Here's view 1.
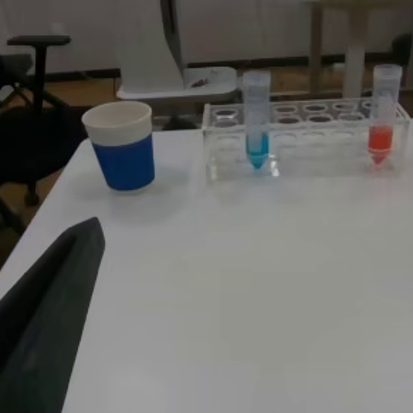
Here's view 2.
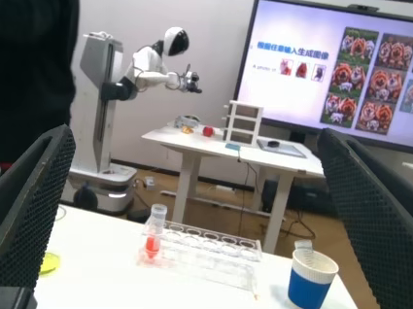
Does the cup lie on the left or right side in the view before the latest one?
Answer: left
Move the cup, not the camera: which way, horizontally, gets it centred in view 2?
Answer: left
